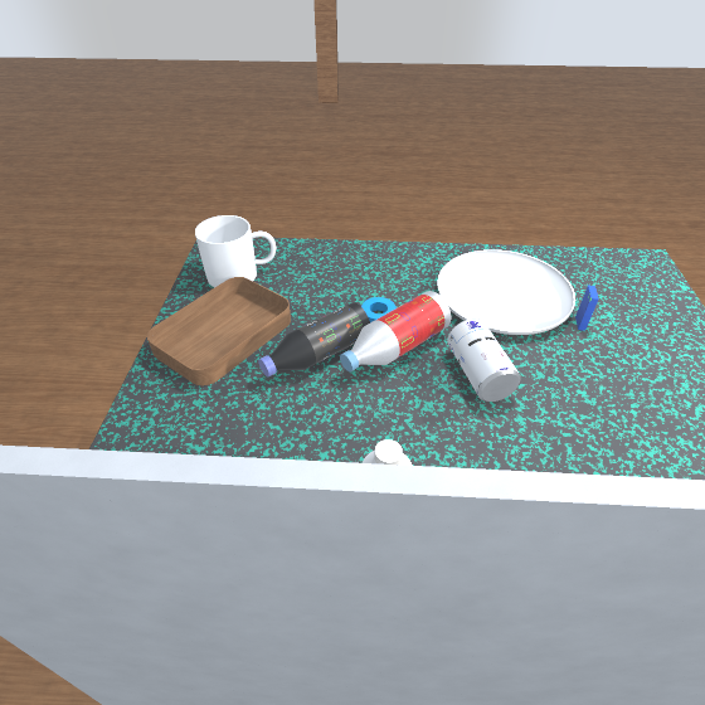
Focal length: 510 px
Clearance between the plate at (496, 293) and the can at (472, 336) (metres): 0.025 metres
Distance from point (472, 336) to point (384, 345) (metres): 0.133 metres
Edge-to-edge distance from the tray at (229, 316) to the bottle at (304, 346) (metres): 0.047 metres
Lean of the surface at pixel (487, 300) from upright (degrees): 90 degrees
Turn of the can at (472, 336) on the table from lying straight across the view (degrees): 75 degrees
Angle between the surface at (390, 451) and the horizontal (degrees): 0 degrees
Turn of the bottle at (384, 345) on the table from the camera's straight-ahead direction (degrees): 50 degrees
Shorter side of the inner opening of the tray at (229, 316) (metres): 0.140 metres
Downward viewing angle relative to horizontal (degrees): 44 degrees
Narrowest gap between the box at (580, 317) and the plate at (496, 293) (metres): 0.007 metres
